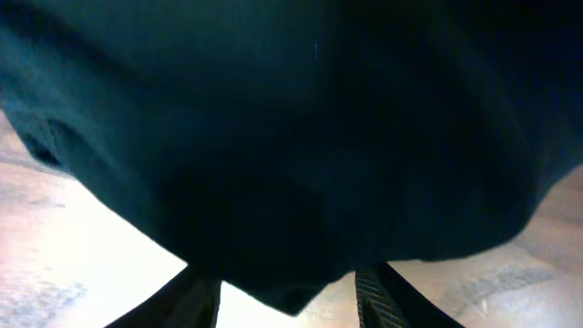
Guess how far the spot at (424, 88) is from the lens.
(A) 0.087 metres (B) 0.191 metres (C) 0.419 metres (D) 0.918 metres
-> A
Range to the spot at (73, 177)?
(A) 0.043 metres (B) 0.087 metres
-> B
what is distance of the spot at (574, 87) to the camera
(A) 0.051 metres (B) 0.029 metres (C) 0.089 metres (D) 0.017 metres
-> C
Is the spot at (466, 142) nearer than 0.04 metres to the camera or not?
(A) Yes (B) No
-> B
Say whether the spot at (354, 185) is located less than 0.16 metres from the camera that shot this.
(A) Yes (B) No
-> A
From the camera, how far is the spot at (218, 146)?
(A) 0.174 metres (B) 0.088 metres
-> B
